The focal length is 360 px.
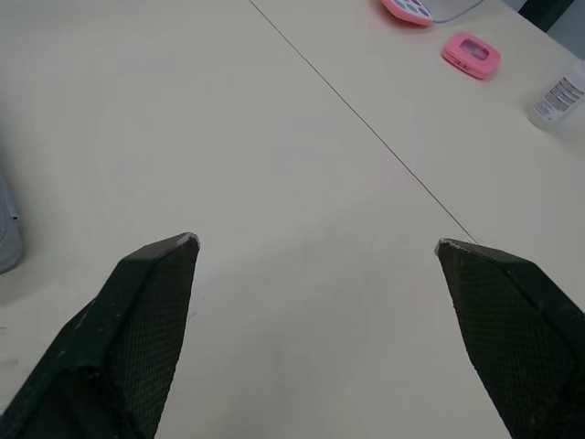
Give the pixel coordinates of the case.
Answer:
[6, 228]

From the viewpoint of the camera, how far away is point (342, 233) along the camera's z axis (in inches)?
10.04

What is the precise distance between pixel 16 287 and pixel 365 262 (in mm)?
205

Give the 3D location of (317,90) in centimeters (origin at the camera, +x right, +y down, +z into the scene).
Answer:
(2.2, -12.3, 33.3)

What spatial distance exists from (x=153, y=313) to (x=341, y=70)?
13.49 inches

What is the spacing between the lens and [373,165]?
0.982 feet

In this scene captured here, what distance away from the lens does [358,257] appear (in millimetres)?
245

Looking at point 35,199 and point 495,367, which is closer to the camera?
point 495,367

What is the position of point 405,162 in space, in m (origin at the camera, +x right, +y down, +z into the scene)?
(0.096, -0.052, 0.310)

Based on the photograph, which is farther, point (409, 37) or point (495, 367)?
point (409, 37)

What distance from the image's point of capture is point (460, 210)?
11.60 inches

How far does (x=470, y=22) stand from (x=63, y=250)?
1.766 ft

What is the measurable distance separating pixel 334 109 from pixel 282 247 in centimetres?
15.4

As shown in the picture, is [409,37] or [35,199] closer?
[35,199]

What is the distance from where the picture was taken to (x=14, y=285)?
0.631 ft

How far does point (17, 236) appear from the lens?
199mm

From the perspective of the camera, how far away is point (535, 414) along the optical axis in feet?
0.210

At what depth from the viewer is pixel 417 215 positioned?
0.282 metres
